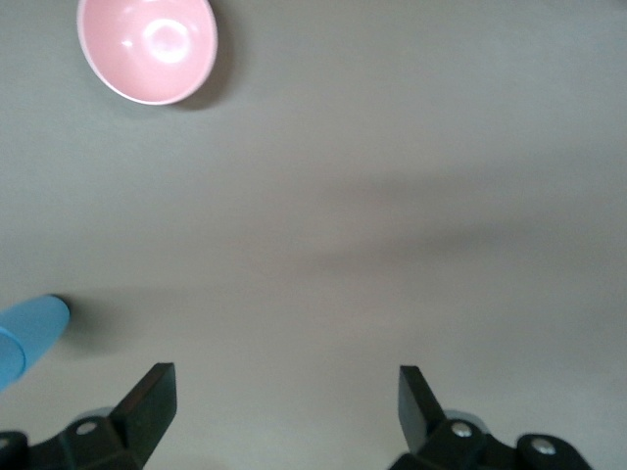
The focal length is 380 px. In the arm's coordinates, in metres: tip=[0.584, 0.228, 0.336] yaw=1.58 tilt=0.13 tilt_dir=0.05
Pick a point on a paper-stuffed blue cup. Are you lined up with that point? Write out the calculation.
Paper-stuffed blue cup: pixel (33, 323)
Spot straight below the gripper: (303, 218)
Gap right in the image ≈ -0.324 m
Gap up in the image ≈ -0.109 m
Image right, in the arm's axes = (cos(yaw), sin(yaw)) = (cos(1.58), sin(1.58)) = (-0.009, 1.000)
Image up, in the arm's axes = (-sin(yaw), cos(yaw)) = (-1.000, -0.009)
Move = gap right × image right + gap up × image up = -0.324 × (-0.009, 1.000) + (-0.109) × (-1.000, -0.009) = (0.112, -0.323) m
New position = tip + move = (0.584, 0.228) + (0.112, -0.323) = (0.696, -0.095) m
Distance to move = √(0.112² + (-0.323)²) = 0.342 m
Lined up (within 0.02 m)? 0.342 ≥ 0.02, so no
